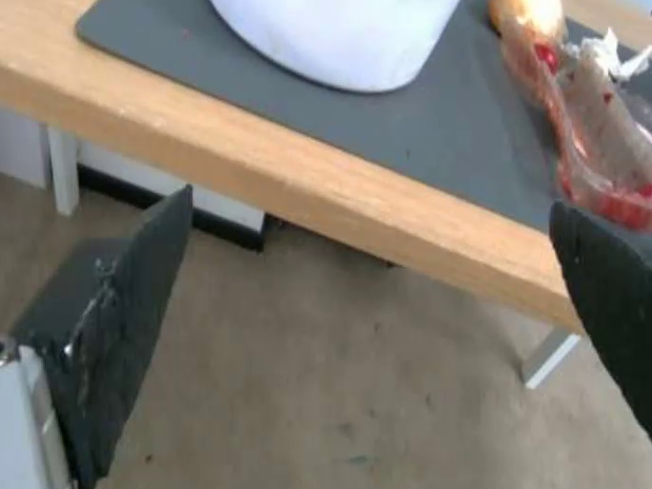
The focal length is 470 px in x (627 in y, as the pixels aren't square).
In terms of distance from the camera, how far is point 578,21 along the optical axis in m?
0.624

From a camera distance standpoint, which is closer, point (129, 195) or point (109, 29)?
point (109, 29)

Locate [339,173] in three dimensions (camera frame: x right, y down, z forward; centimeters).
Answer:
(0.8, -3.4, 29.0)

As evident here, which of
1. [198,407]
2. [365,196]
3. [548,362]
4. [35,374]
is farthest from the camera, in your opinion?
[548,362]

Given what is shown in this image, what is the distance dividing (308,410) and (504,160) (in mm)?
795

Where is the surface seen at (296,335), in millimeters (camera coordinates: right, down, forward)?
(-72, 166, 1153)

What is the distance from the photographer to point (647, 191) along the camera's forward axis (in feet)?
1.114

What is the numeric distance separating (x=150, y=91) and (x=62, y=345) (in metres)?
0.225

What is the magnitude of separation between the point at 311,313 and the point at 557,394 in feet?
2.377

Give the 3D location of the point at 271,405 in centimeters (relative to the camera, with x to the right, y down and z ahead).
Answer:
(-11.9, 26.5, 103.7)

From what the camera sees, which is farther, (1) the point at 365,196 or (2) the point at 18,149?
(2) the point at 18,149

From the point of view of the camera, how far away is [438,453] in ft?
3.601

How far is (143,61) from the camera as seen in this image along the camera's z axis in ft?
0.938

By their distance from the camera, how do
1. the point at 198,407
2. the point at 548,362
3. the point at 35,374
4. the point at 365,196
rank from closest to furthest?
the point at 35,374 < the point at 365,196 < the point at 198,407 < the point at 548,362

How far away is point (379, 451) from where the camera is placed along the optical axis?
3.462ft

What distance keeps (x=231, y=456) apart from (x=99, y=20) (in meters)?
0.791

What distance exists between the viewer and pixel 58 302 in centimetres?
8.5

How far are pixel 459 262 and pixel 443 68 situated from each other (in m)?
0.174

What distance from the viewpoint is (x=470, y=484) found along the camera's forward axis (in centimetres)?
108.3

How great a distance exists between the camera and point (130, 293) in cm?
9.7

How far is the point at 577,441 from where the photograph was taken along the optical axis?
4.082 feet

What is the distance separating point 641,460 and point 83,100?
1525mm

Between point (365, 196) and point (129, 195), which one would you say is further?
point (129, 195)
